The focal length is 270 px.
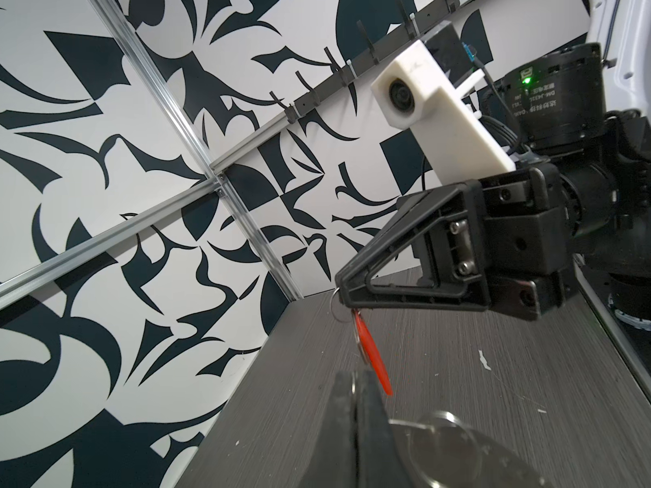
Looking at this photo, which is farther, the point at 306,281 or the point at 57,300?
the point at 306,281

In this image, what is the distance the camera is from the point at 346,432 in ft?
0.228

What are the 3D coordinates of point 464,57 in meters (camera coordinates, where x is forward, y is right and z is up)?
(0.135, 0.074, 0.093)

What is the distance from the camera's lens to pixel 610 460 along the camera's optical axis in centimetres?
23.9

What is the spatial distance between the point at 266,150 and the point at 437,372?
2.094 feet

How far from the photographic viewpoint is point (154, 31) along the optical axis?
707 mm

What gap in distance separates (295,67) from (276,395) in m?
0.672

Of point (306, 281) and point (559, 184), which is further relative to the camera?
point (306, 281)

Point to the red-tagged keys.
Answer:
[365, 343]

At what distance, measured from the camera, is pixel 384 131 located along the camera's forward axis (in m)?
0.625

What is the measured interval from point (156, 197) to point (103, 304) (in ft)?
0.827

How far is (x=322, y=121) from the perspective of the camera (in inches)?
26.20

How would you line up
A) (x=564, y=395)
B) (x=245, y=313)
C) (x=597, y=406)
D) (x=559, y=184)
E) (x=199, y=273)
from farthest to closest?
(x=245, y=313) > (x=199, y=273) > (x=564, y=395) > (x=597, y=406) > (x=559, y=184)

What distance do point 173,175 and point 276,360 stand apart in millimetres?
512

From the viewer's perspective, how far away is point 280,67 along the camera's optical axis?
2.092ft

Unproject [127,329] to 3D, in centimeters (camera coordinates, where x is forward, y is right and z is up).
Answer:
(57.1, -37.9, -15.3)

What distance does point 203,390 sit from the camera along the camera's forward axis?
646mm

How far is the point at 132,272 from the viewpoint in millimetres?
605
